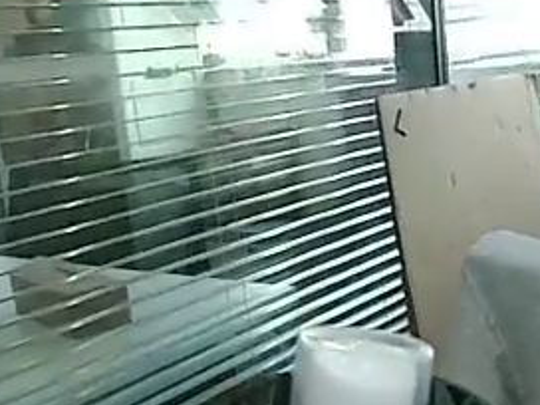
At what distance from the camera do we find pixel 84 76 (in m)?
0.936

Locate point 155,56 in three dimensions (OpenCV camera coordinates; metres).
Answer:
(-0.123, -0.159, 1.016)

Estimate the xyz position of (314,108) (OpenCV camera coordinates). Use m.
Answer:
(0.063, -0.131, 1.257)

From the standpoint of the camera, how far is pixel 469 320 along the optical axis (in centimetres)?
53.5

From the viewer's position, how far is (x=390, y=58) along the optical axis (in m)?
1.402

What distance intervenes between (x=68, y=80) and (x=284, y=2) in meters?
0.385

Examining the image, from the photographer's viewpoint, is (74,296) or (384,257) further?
(384,257)

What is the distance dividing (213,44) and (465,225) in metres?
0.564

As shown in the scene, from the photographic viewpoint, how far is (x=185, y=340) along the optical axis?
103.3 centimetres

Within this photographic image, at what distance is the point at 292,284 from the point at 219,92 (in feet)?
0.885

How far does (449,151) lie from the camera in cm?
146.0

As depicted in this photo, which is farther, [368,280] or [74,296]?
[368,280]

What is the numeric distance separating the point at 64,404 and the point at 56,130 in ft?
0.876

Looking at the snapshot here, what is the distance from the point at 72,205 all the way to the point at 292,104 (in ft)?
1.293

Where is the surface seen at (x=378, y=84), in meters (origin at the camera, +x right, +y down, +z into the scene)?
(0.165, -0.181, 1.370)

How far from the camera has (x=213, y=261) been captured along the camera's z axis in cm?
107.3

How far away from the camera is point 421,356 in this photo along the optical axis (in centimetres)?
12.9

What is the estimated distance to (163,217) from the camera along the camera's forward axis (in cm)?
101.5

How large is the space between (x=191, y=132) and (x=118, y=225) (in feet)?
0.510

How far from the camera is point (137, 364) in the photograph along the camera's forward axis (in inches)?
38.44
